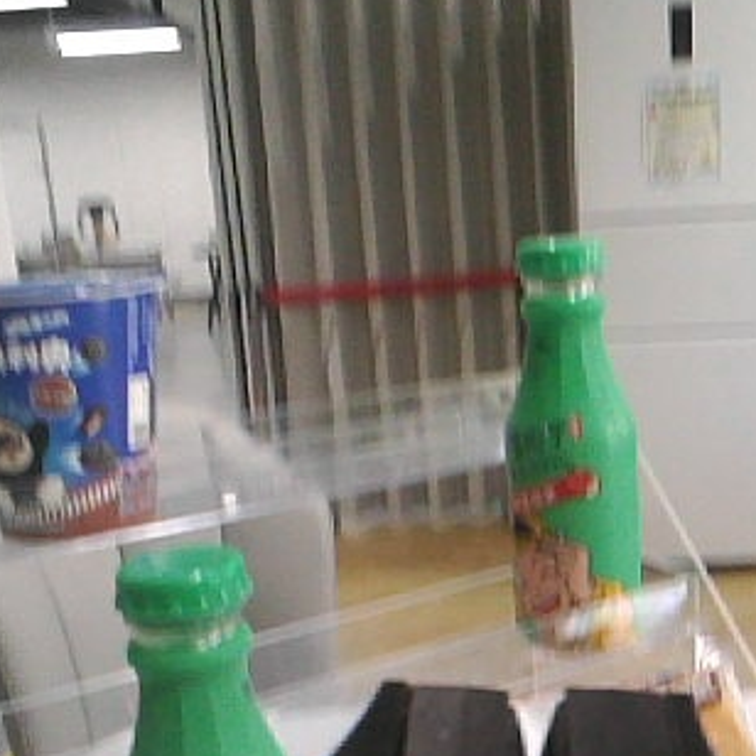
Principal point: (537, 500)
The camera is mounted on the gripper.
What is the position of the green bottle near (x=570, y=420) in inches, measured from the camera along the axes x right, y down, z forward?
[0.6, -1.4, 21.8]

